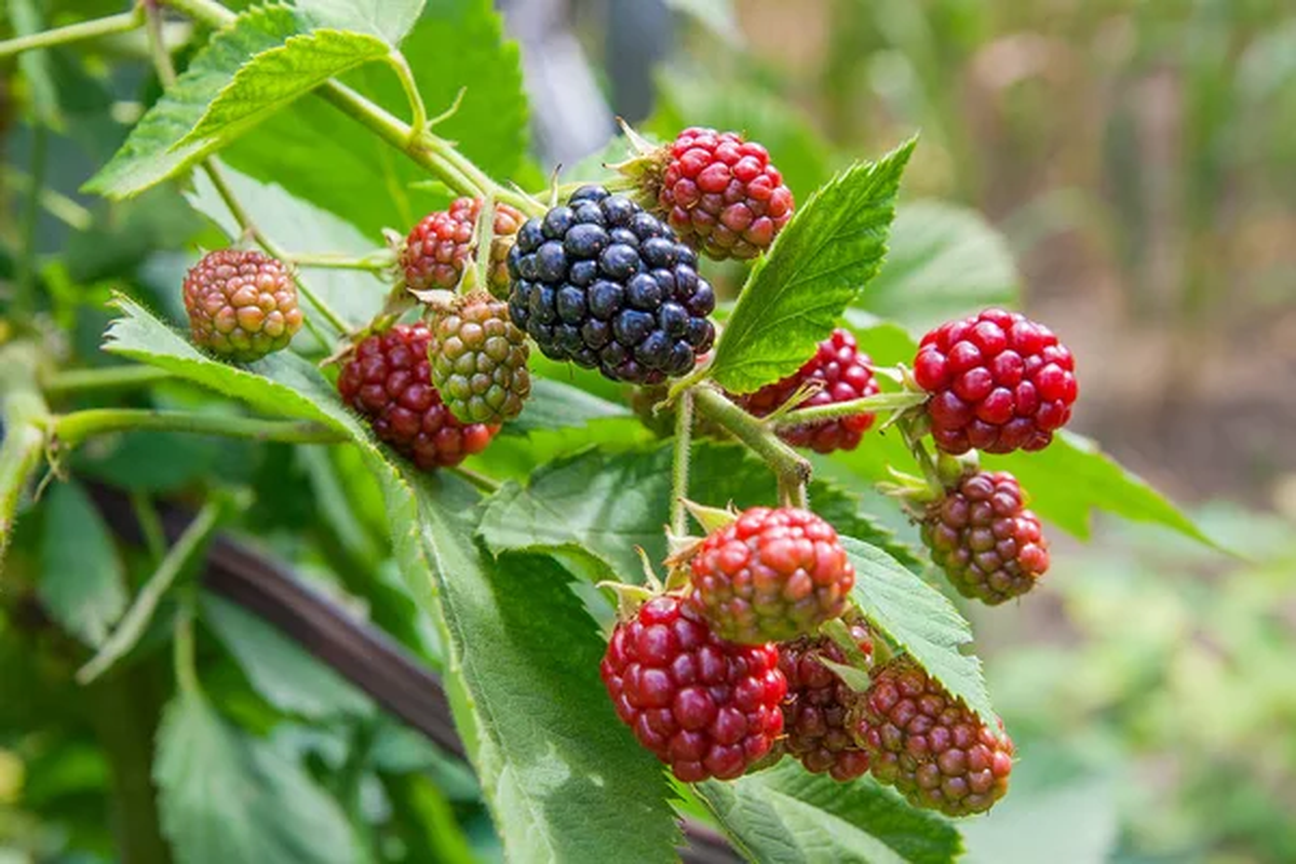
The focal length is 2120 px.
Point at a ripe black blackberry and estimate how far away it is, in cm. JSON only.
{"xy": [610, 290], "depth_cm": 24.3}
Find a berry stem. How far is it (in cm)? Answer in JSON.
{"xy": [186, 424], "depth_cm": 27.4}
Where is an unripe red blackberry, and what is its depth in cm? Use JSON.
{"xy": [694, 692], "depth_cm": 23.4}
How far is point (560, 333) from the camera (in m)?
0.244
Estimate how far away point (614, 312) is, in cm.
24.5
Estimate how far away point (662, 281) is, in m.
0.247
